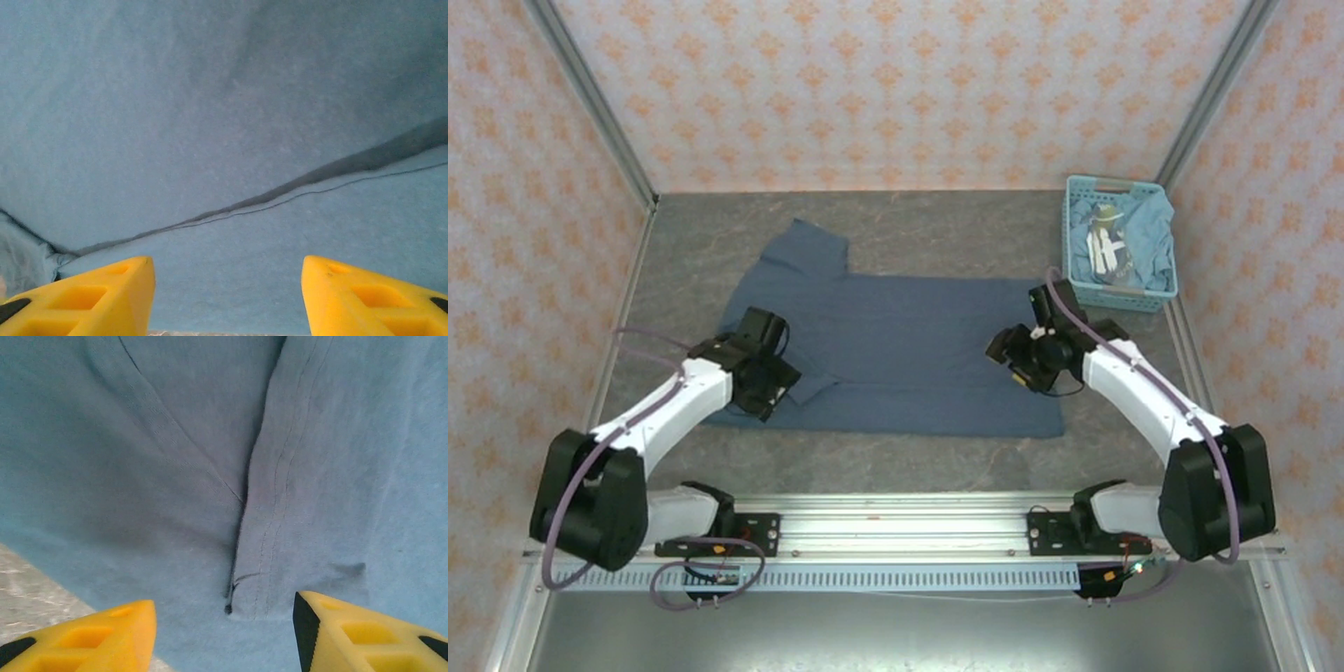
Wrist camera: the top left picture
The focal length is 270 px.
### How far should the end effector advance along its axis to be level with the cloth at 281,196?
around 7.7 cm

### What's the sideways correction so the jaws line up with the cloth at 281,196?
3.3 cm right

